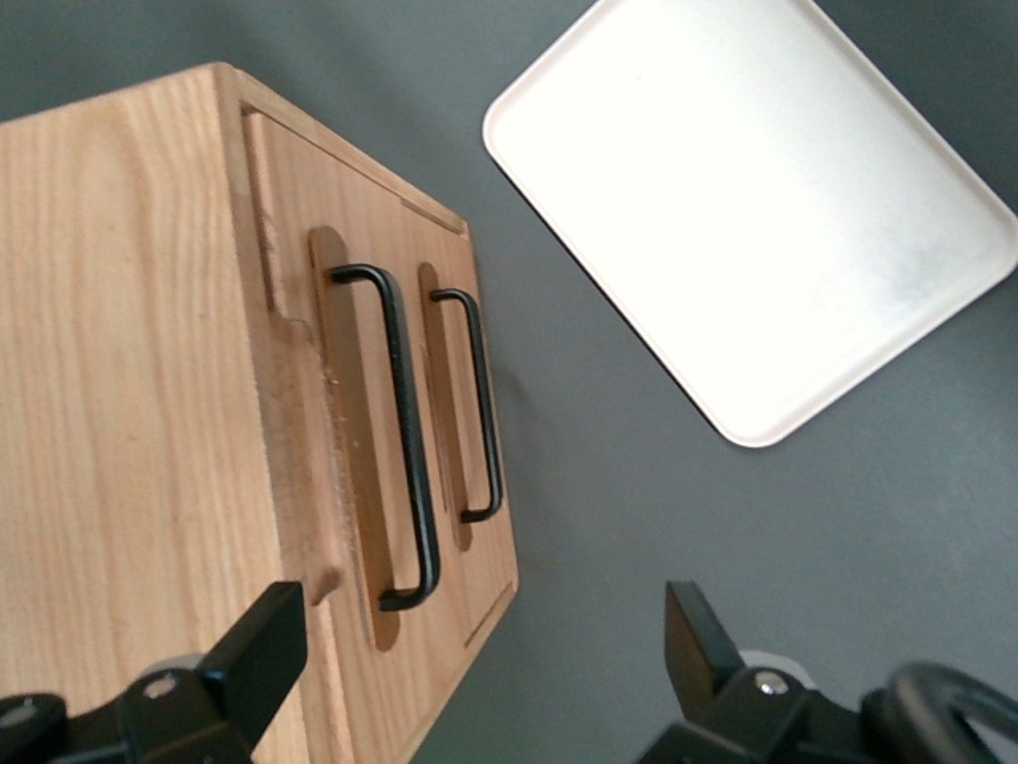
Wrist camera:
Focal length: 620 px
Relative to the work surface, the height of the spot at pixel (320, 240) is 0.28 m.
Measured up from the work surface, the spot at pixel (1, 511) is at 0.33 m.
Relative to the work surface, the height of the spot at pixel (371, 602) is 0.28 m.
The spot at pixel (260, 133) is 0.31 m above the work surface.
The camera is 0.54 m above the work surface.
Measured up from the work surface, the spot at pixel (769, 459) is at 0.00 m.
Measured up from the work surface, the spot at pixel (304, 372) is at 0.30 m.
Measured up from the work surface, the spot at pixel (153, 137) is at 0.33 m.
